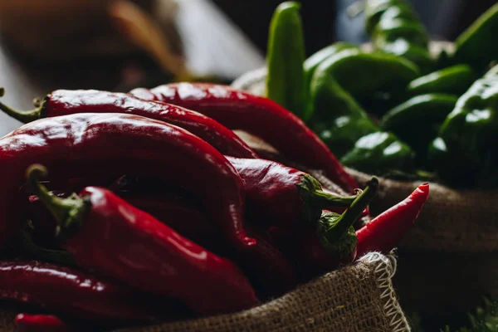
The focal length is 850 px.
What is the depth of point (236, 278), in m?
0.40
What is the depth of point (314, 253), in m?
0.42
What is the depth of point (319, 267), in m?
0.42
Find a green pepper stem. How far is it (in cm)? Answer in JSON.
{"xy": [56, 204], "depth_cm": 36.3}
